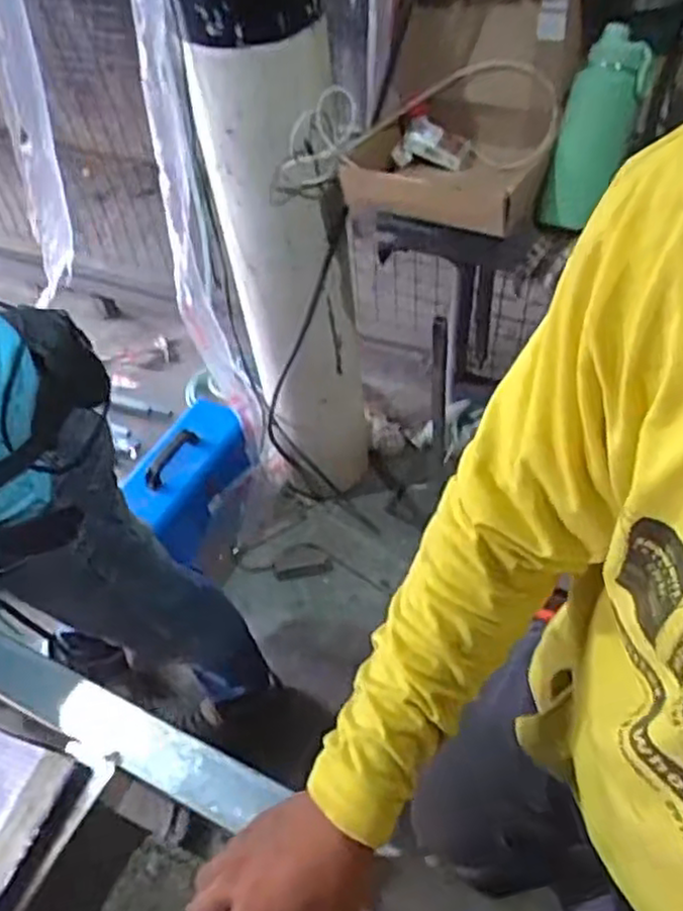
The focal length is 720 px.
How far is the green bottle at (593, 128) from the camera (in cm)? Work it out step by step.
Opposite edges: (628, 26), (559, 230)
Physical size: about 28.5 cm
Size in pixels = sqrt((628 - 559)^2 + (230 - 26)^2) = 215 px
Depth = focal length * physical size / size in pixels = 720 * 28.5 / 215 = 95.4 cm
